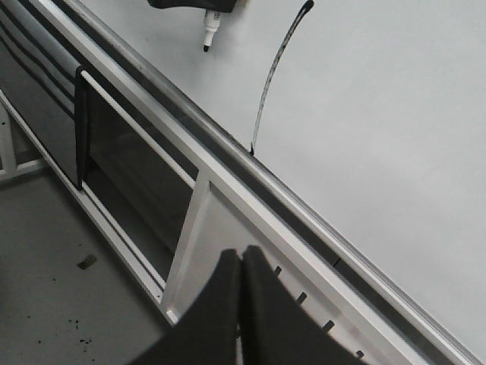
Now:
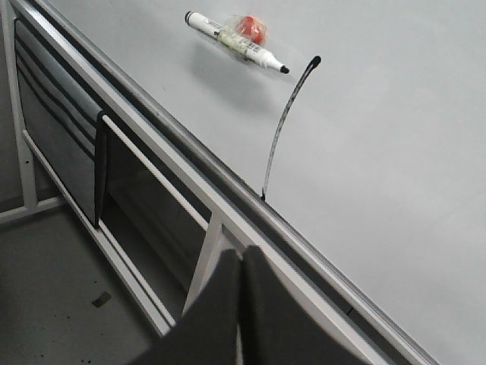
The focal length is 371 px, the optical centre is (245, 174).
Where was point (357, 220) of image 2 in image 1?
[346, 172]
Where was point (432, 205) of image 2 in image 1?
[423, 154]
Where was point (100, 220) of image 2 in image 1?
[83, 182]
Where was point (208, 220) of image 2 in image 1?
[195, 178]
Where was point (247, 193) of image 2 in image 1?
[235, 148]
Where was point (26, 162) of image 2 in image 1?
[3, 123]
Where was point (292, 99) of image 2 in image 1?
[283, 47]
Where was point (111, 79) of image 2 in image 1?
[89, 30]
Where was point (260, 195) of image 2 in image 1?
[248, 150]
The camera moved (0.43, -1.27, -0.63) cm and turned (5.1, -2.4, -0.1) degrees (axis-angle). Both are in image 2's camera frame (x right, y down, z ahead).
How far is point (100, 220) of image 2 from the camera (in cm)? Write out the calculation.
Same point in image 1: (83, 182)
Lens distortion: small
Corrected for the turn = (83, 182) rotated by (-5.1, 2.4, 0.1) degrees = (100, 215)
Parallax in y = 215 - 220 = -5 px, too small to triangulate
Depth: about 79.5 cm
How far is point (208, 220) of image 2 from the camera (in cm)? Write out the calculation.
Same point in image 1: (195, 178)
Lens distortion: small
Corrected for the turn = (195, 178) rotated by (-5.1, 2.4, 0.1) degrees = (211, 211)
Parallax in y = 211 - 220 = -9 px, too small to triangulate
Depth: about 49.7 cm
